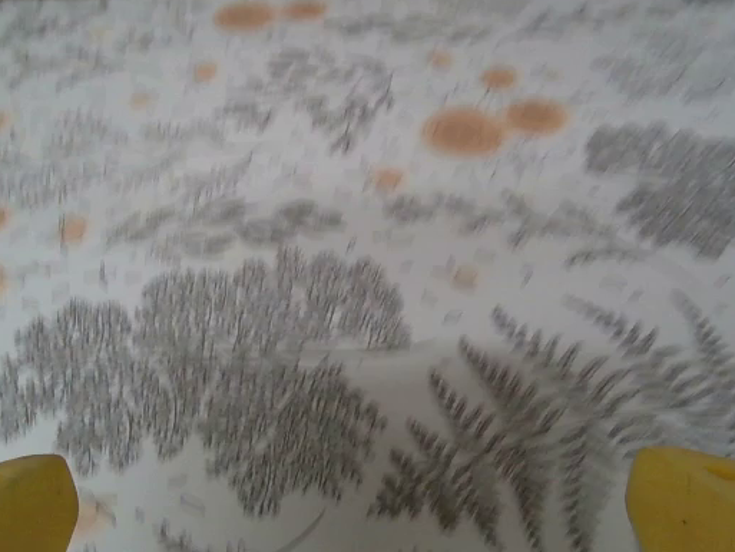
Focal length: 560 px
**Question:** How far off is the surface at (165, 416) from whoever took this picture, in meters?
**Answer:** 0.193 m.

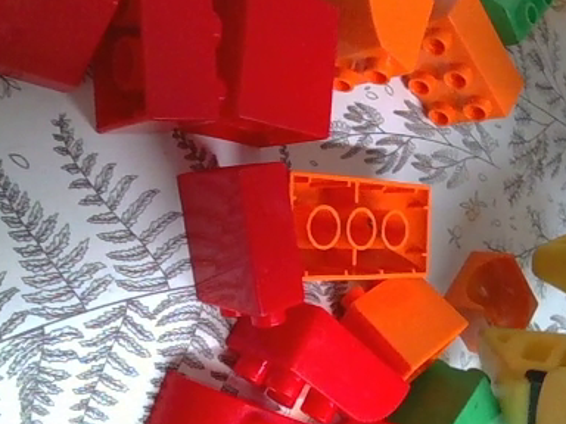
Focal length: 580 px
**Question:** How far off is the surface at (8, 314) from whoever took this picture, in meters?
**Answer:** 0.137 m.

